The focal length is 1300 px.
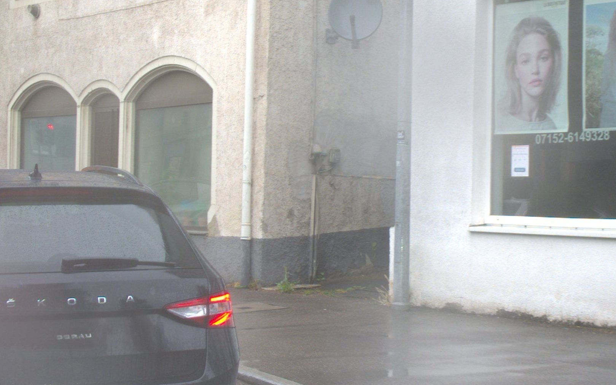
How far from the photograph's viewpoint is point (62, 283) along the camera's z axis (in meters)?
5.21

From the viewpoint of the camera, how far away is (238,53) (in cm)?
1608

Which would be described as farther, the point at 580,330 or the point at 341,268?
the point at 341,268

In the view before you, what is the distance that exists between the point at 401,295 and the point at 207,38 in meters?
4.94

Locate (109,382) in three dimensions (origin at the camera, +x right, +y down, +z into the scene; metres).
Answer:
(-0.78, 0.74, 5.13)

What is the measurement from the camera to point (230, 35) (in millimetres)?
16213

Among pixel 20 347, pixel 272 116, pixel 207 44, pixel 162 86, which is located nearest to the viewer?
pixel 20 347

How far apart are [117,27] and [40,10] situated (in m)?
2.42

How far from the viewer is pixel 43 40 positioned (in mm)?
20389

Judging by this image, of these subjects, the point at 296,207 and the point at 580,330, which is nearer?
the point at 580,330

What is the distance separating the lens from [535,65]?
41.5ft

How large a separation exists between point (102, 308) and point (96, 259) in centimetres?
20

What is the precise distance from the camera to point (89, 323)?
5.11 m

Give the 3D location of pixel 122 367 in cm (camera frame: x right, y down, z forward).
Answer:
(-74, 70, 520)

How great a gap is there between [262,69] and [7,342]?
10.8 meters

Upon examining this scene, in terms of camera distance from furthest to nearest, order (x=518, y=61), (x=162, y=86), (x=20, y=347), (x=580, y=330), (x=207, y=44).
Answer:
(x=162, y=86) > (x=207, y=44) > (x=518, y=61) > (x=580, y=330) > (x=20, y=347)

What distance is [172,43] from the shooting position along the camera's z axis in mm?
17382

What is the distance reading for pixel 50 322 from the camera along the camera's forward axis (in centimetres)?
511

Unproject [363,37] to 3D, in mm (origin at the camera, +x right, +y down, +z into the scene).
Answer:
(665, -1858, 15678)

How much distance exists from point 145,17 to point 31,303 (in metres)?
13.2

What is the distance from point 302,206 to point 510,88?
3.73m

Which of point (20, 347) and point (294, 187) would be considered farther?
point (294, 187)

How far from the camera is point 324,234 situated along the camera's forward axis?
52.9 feet
